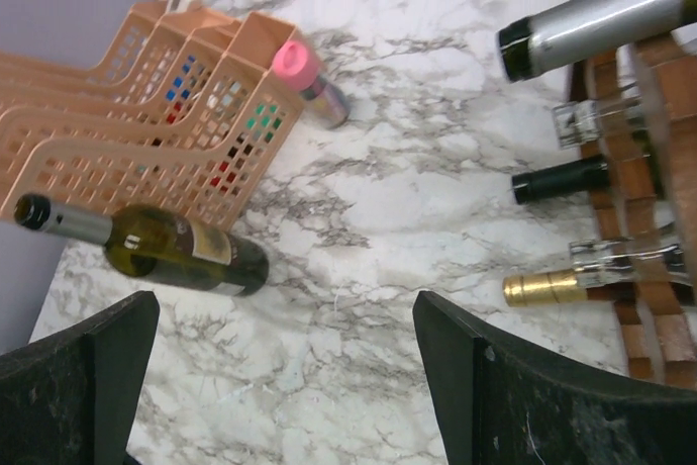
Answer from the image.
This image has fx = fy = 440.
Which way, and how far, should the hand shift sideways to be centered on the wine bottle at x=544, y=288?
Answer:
Right by 21.1 cm
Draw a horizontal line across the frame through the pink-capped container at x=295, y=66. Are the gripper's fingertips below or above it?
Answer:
Below
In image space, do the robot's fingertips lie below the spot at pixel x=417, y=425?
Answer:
No
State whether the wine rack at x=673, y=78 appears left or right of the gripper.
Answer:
Right
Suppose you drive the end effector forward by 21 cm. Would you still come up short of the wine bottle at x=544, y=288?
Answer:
No
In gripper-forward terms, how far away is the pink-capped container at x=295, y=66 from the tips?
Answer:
Approx. 34.7 cm
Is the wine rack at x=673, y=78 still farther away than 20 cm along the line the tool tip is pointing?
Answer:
No
